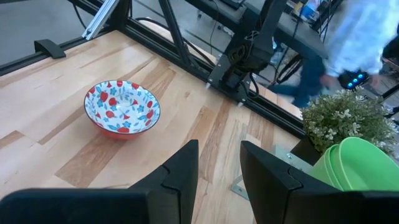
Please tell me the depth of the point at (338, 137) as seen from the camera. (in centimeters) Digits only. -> 38.6
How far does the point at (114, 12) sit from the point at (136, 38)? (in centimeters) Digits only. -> 8.6
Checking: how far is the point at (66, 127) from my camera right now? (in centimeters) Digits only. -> 32.5
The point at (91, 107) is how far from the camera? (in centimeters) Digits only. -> 32.4
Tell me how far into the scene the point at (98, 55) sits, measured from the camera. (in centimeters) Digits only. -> 47.1
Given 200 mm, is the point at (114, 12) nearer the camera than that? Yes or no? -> No
